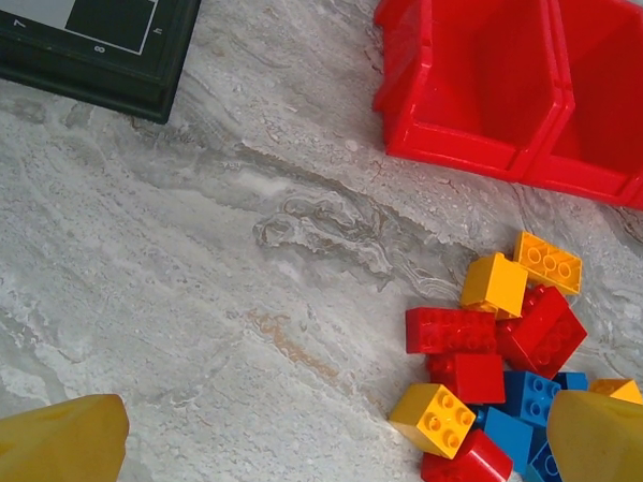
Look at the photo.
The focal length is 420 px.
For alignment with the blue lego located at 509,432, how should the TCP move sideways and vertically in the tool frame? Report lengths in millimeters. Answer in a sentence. Move the gripper 116 mm to the right and 152 mm down.
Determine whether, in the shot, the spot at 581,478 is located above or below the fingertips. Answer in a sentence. The spot at 581,478 appears below the fingertips in the shot.
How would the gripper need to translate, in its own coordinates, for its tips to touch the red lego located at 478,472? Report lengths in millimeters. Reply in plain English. Estimate: 88 mm to the right, 156 mm down and 105 mm forward.
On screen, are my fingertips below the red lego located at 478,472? No.
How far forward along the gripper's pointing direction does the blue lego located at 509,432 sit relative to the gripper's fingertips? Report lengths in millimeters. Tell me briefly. Looks like 133 mm.
